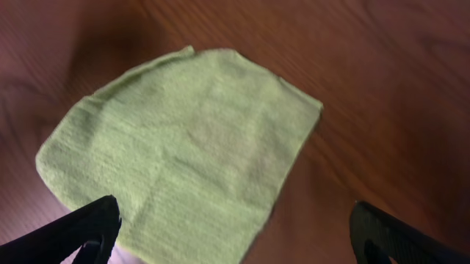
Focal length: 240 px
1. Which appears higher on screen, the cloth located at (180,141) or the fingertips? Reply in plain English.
In the image, the cloth located at (180,141) appears higher than the fingertips.
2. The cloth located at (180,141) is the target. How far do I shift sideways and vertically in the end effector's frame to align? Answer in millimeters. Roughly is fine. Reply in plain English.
Aligning the claw with the cloth located at (180,141) in gripper coordinates takes 73 mm to the left and 76 mm down.
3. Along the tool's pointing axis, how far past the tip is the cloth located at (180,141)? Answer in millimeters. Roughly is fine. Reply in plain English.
For the fingertips to be even with the cloth located at (180,141), the arm must advance 215 mm.
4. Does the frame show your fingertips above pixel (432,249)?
Yes.
